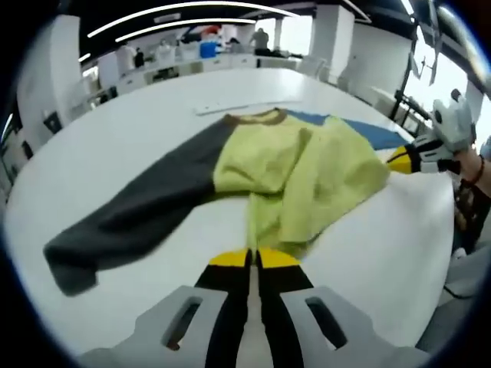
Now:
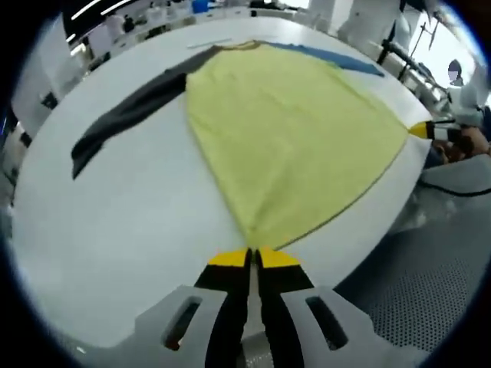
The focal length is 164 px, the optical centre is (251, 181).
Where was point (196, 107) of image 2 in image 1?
hidden
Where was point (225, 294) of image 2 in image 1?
on the gripper
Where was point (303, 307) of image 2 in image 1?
on the gripper
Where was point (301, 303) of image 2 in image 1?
on the gripper
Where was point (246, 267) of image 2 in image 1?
on the gripper
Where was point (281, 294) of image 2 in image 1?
on the gripper
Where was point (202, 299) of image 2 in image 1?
on the gripper
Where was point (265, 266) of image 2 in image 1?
on the gripper
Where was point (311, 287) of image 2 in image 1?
on the gripper
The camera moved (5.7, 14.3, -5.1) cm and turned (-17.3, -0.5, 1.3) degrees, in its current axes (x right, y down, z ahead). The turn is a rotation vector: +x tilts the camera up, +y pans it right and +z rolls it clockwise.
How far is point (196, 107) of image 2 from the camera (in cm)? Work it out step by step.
Same point in image 1: hidden, so can't triangulate
Estimated depth ≈ 19.7 cm
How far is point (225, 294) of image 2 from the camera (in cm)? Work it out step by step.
Same point in image 1: it moves with the camera, so can't triangulate
Estimated depth ≈ 6.2 cm
